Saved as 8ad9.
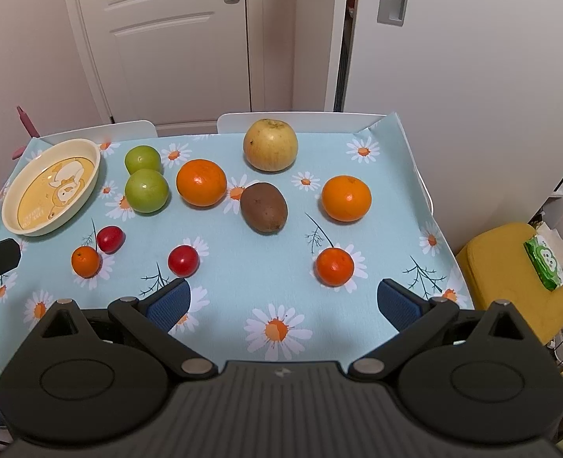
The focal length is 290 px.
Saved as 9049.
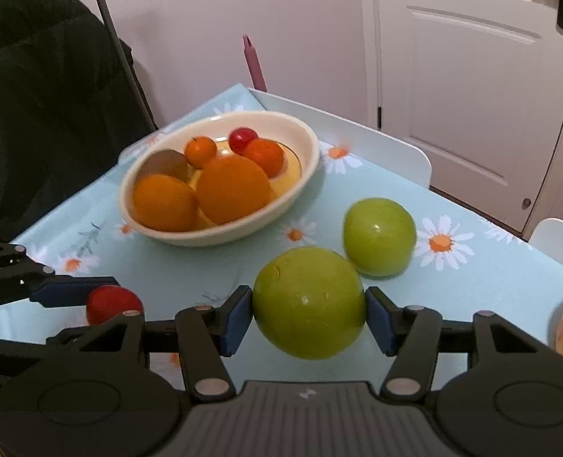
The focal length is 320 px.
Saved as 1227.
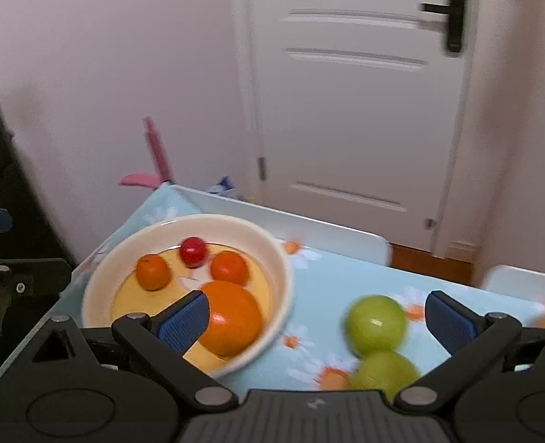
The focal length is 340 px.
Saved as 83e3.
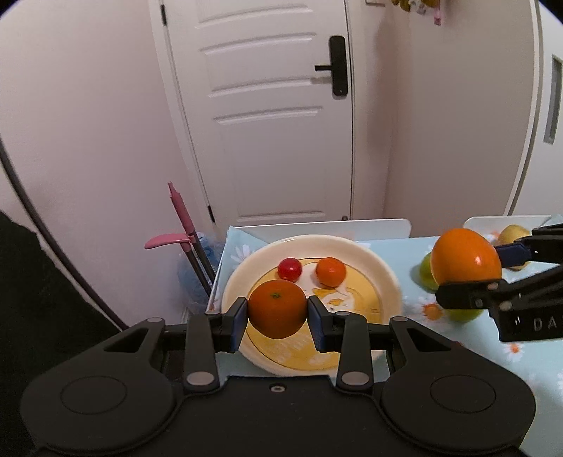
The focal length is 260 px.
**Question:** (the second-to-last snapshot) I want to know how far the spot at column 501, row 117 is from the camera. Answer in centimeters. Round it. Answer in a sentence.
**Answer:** The distance between the lens and the spot at column 501, row 117 is 90cm.

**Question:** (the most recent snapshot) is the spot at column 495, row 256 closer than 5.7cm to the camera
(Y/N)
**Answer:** N

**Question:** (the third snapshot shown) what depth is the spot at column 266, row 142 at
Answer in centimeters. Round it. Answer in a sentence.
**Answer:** The picture puts the spot at column 266, row 142 at a depth of 142cm.

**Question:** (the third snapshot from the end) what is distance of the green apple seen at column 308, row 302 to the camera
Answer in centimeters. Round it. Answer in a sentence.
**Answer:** The green apple seen at column 308, row 302 has a depth from the camera of 12cm.

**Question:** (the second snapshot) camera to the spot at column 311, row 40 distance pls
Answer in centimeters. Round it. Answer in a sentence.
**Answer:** The camera sees the spot at column 311, row 40 at a depth of 99cm.

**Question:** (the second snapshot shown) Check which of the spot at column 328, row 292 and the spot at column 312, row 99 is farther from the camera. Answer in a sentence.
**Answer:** For the spot at column 328, row 292 versus the spot at column 312, row 99, the deeper object is the spot at column 312, row 99.

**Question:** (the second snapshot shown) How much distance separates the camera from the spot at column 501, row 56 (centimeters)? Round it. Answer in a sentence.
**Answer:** The spot at column 501, row 56 has a depth from the camera of 75cm.

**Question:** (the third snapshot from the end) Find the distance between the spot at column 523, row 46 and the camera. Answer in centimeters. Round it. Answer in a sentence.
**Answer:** By my estimate, the spot at column 523, row 46 is 67cm from the camera.

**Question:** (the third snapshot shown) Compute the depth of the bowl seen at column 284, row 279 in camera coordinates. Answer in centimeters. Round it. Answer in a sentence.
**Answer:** The bowl seen at column 284, row 279 sits 31cm from the camera.

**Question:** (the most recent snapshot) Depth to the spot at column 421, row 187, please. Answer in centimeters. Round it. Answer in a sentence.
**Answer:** The estimated depth of the spot at column 421, row 187 from the camera is 86cm.

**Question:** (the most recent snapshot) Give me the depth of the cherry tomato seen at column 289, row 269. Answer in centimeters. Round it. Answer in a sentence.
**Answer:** The camera is separated from the cherry tomato seen at column 289, row 269 by 32cm.

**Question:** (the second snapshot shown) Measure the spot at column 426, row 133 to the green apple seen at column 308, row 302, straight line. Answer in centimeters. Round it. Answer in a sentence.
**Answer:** The distance of the spot at column 426, row 133 from the green apple seen at column 308, row 302 is about 130cm.

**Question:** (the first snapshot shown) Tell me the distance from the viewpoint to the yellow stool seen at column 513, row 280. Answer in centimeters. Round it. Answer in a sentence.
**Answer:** Along the camera's viewing axis, the yellow stool seen at column 513, row 280 is 64cm out.

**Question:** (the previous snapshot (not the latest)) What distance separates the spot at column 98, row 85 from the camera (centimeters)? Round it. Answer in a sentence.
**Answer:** The depth of the spot at column 98, row 85 is 75cm.

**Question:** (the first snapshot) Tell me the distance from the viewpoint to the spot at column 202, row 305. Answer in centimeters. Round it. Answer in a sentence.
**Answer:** The distance from the camera to the spot at column 202, row 305 comes out to 28cm.

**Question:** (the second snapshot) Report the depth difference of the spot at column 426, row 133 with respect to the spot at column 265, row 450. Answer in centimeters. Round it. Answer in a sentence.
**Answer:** Depth-wise, the spot at column 426, row 133 exceeds the spot at column 265, row 450 by 116cm.

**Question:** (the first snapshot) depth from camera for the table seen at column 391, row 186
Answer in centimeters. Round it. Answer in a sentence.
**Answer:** The table seen at column 391, row 186 sits 38cm from the camera.

